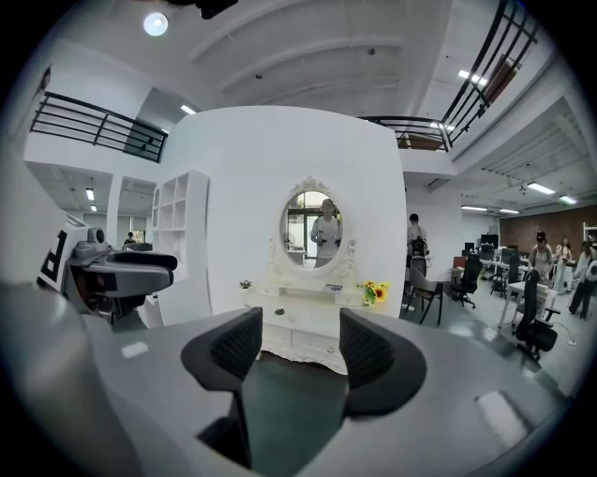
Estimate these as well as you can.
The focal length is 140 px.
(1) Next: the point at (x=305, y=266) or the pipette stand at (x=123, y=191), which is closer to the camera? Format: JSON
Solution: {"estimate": null}
